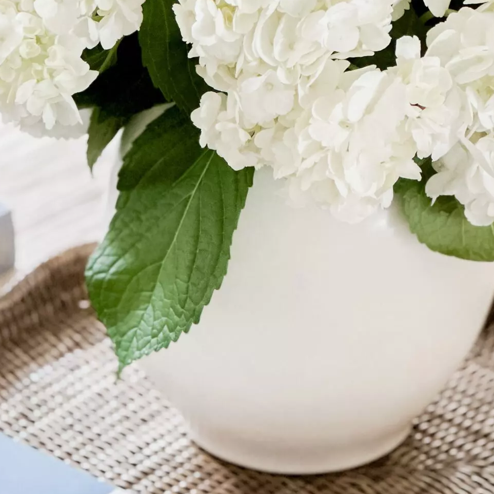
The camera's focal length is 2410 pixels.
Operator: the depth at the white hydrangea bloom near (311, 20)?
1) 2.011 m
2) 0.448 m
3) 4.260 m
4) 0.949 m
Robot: 4) 0.949 m
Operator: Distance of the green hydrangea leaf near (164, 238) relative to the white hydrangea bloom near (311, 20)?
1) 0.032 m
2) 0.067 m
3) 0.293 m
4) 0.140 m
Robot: 4) 0.140 m
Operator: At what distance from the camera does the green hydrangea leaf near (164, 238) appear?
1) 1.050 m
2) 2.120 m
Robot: 1) 1.050 m
